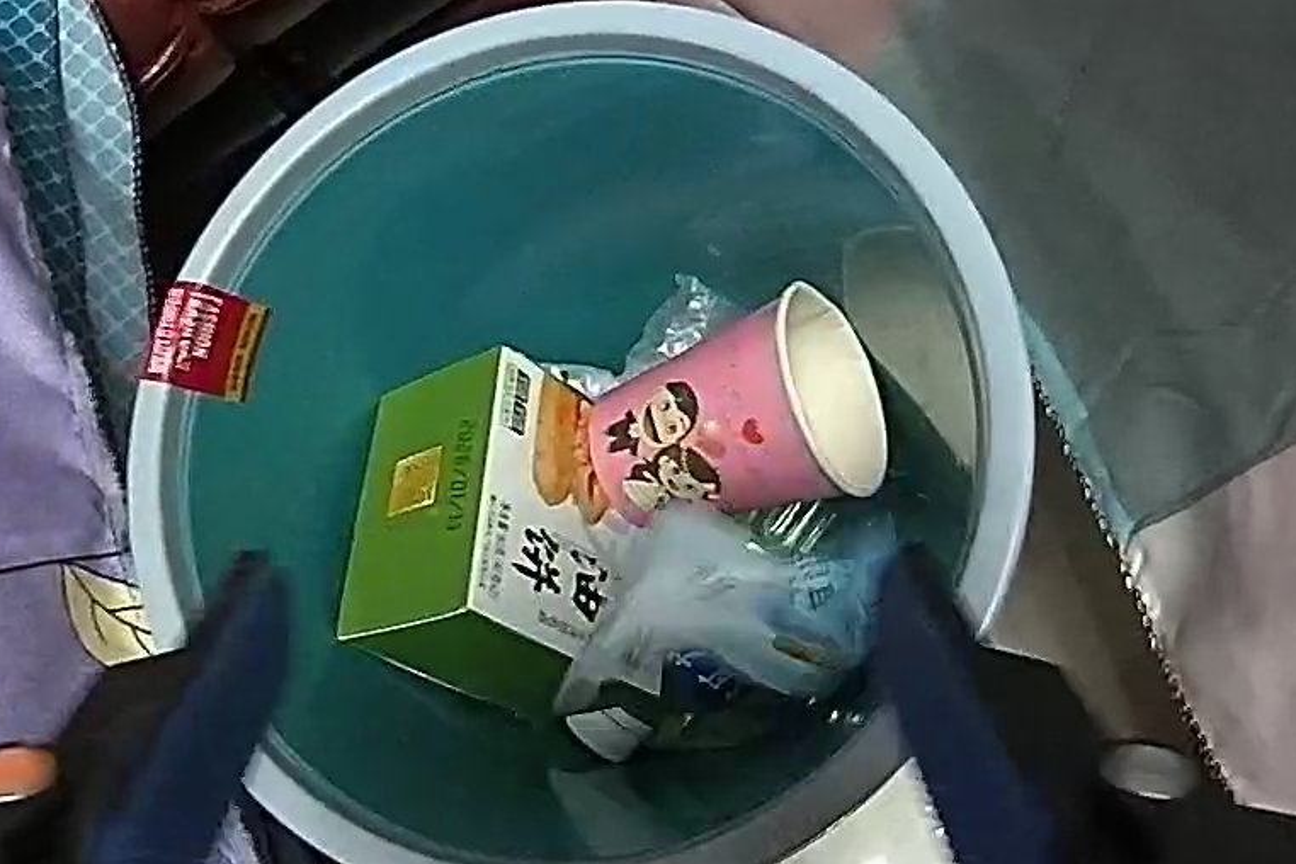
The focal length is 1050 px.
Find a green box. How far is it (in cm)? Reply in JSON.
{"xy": [471, 575], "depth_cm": 29.6}
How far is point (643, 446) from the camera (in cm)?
34.4
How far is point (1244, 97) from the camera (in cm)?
15.8
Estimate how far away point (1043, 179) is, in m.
0.248
